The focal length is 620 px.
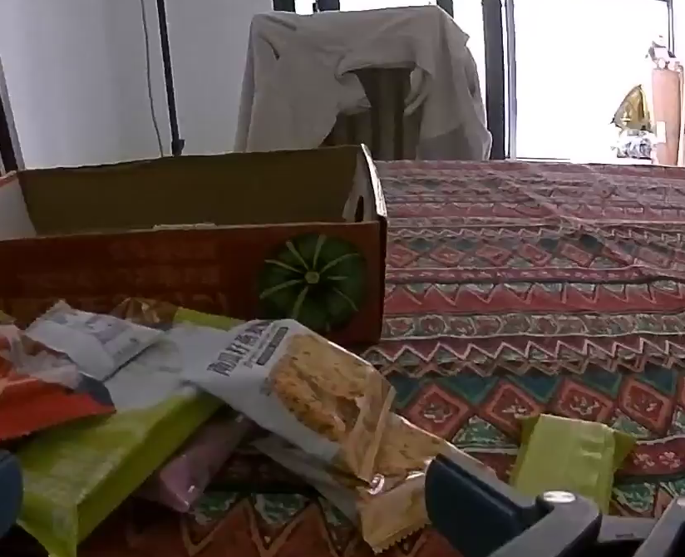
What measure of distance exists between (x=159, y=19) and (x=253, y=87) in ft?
2.411

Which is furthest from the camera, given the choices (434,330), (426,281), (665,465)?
(426,281)

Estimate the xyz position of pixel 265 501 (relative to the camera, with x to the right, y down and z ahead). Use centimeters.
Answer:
(-2.8, 8.5, 22.4)

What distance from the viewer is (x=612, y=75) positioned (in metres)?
3.554

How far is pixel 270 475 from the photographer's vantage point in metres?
0.238

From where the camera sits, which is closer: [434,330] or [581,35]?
[434,330]

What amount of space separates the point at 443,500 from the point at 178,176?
0.459 m

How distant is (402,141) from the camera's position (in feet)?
4.328

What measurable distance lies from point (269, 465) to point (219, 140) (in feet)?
6.245

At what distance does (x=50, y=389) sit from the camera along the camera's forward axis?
192mm

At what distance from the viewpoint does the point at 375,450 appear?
0.745 ft

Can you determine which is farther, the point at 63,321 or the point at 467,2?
the point at 467,2

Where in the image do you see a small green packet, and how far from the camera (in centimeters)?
[570, 452], 21.7 centimeters

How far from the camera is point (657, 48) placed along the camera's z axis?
11.558ft

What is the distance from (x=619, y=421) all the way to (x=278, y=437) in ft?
0.525

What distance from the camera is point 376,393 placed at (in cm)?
25.0

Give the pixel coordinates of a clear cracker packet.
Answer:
(325, 402)

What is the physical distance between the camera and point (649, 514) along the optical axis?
0.682ft

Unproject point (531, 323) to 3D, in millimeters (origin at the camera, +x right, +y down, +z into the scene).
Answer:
(116, 26, 363)
